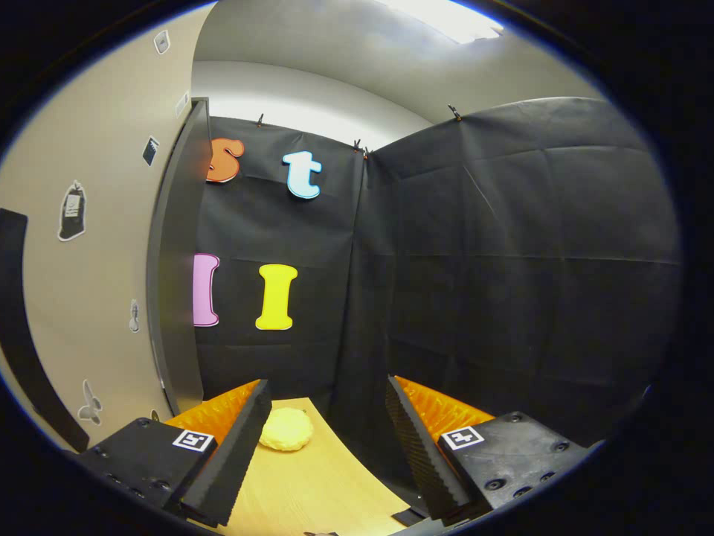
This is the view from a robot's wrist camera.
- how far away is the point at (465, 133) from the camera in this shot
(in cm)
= 67.5
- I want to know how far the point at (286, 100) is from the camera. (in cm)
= 95.1
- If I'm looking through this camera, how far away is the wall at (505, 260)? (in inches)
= 23.0
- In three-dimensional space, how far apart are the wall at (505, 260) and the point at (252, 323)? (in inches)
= 37.0
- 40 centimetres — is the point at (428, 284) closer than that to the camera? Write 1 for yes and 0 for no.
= 0
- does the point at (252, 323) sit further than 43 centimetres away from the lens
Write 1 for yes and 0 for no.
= 1
